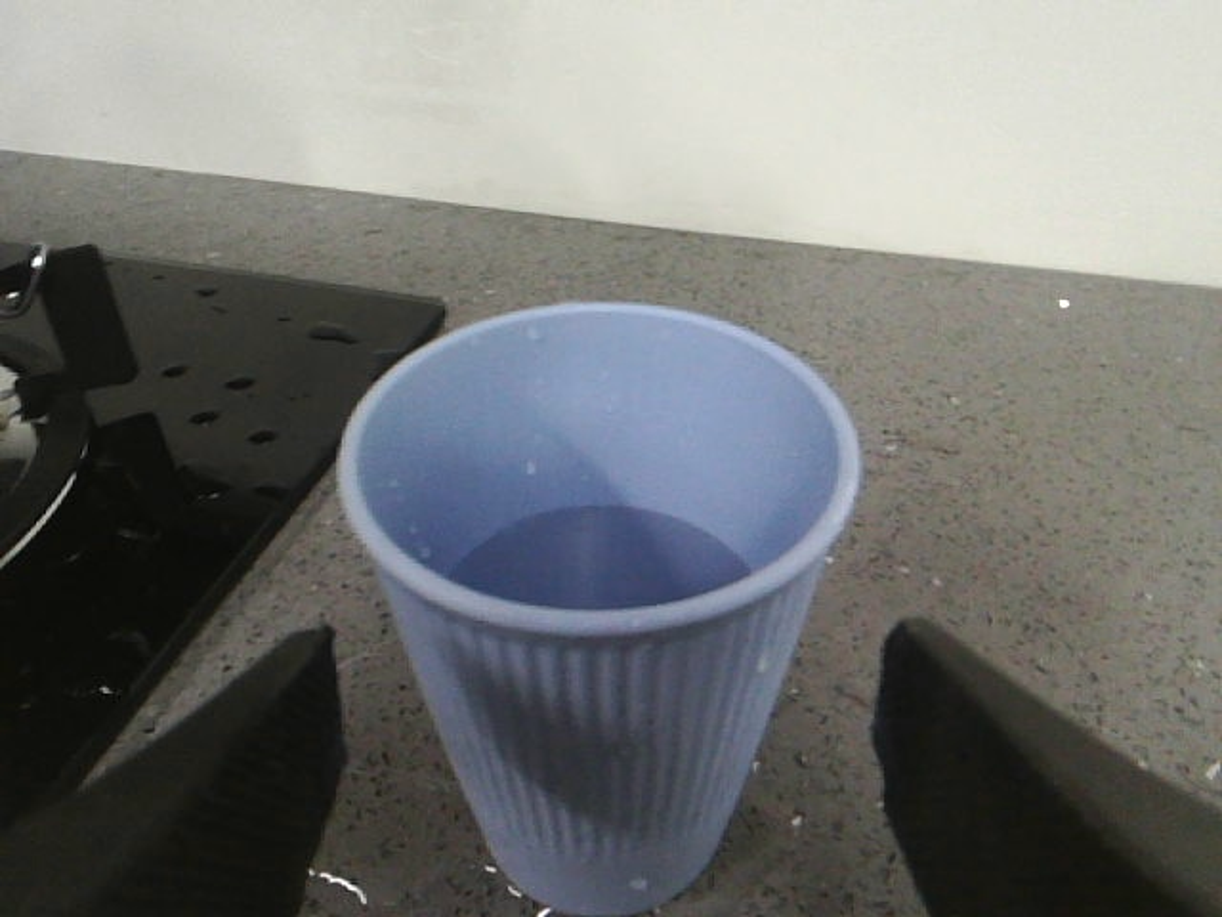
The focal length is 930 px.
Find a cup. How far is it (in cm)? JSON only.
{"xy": [596, 495], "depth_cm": 20.1}
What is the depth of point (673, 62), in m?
0.408
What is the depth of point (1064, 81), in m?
0.380
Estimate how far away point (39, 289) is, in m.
0.286
